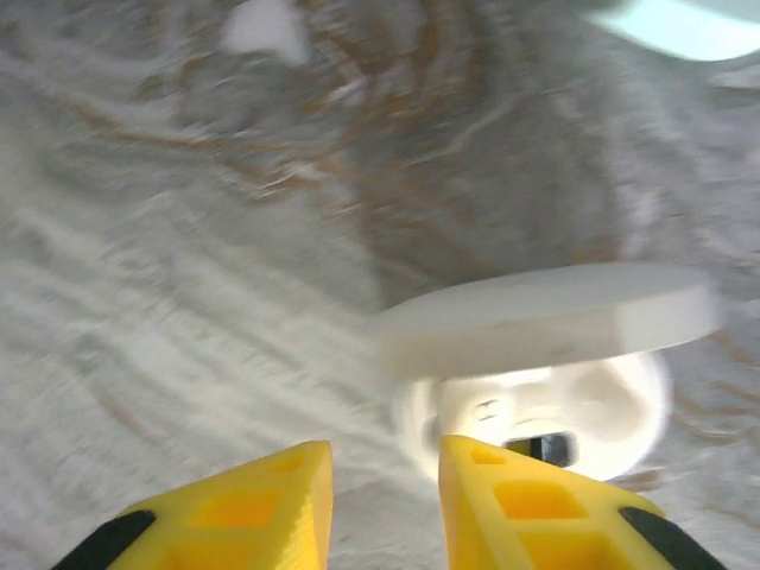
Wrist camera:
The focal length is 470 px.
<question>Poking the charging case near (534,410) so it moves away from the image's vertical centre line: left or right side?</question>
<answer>left</answer>
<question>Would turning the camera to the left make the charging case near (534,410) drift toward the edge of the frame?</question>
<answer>yes</answer>
